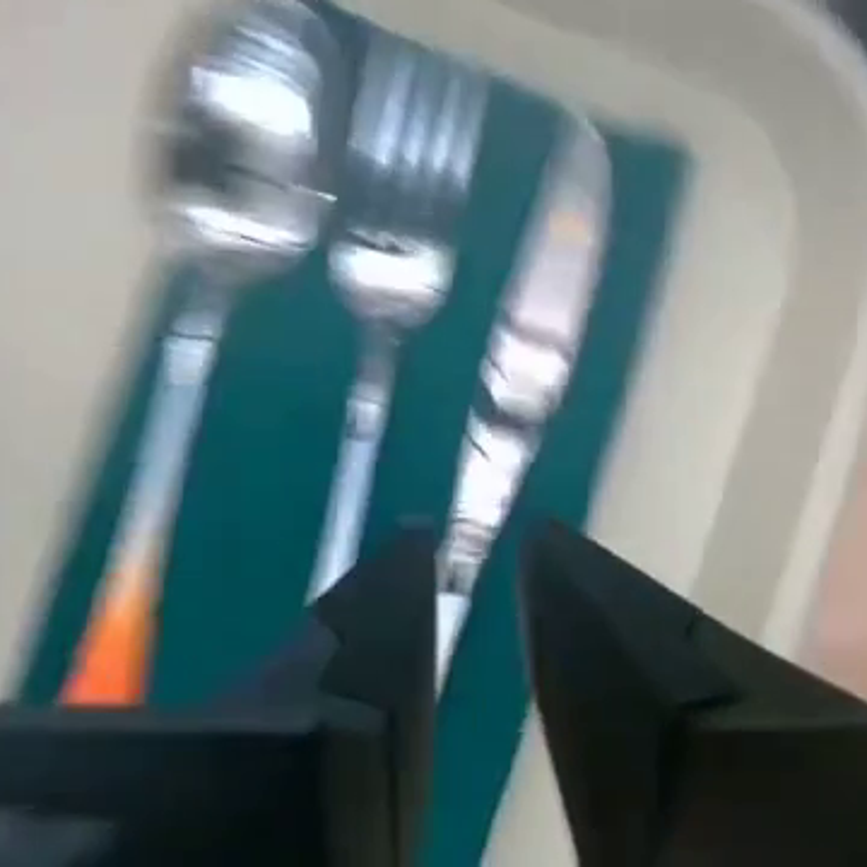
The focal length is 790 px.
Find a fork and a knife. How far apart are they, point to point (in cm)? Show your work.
Fork: pixel (420, 111), depth: about 17.7 cm
Knife: pixel (547, 299), depth: about 17.8 cm
Difference across the image: about 5.1 cm
Depth difference = 17.8 - 17.7 = 0.1 cm
Total distance = sqrt(difference across the image^2 + depth difference^2) = sqrt(5.1^2 + 0.1^2) = 5.1 cm
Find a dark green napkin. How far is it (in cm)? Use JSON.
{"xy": [263, 453], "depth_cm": 17.3}
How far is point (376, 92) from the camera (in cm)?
17.5
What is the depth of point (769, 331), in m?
0.175
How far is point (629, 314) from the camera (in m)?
0.179
